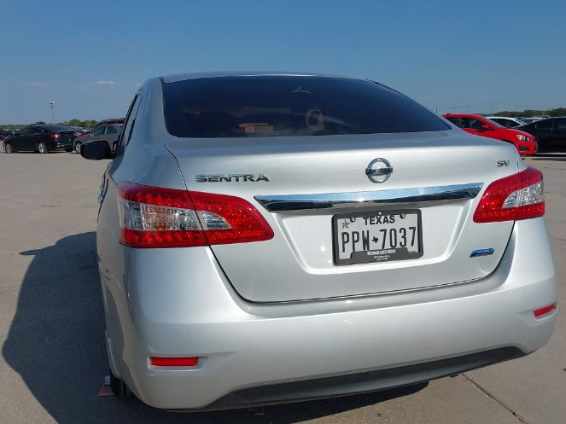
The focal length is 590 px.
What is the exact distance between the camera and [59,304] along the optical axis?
445 cm

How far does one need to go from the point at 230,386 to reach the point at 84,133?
33106 mm

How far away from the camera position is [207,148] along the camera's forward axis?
226cm

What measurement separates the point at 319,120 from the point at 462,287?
3.24ft

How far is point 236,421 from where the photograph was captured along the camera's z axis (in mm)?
2748

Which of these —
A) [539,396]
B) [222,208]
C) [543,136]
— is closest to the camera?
[222,208]

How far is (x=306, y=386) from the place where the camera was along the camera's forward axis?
2.15 meters

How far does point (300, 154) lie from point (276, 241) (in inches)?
12.9

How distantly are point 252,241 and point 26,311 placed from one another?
2927mm

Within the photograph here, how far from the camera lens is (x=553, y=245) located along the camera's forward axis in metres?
6.16

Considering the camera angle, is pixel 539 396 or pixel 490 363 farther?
pixel 539 396

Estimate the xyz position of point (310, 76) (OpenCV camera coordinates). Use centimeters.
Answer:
(16, -79, 345)

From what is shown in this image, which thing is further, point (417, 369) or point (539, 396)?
point (539, 396)

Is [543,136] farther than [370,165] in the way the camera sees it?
Yes

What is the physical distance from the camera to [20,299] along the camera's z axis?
4.63 metres

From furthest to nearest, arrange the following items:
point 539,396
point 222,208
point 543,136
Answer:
point 543,136, point 539,396, point 222,208

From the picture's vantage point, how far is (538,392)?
9.76ft

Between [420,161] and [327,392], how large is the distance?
0.94 m

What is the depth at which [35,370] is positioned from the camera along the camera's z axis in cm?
333

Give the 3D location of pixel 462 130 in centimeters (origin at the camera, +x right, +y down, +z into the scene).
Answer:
(86, -39, 283)

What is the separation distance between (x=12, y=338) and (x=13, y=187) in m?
10.2

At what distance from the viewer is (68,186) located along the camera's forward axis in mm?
13147

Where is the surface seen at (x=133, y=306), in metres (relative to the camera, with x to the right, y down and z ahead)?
(-0.54, 0.34, 2.11)
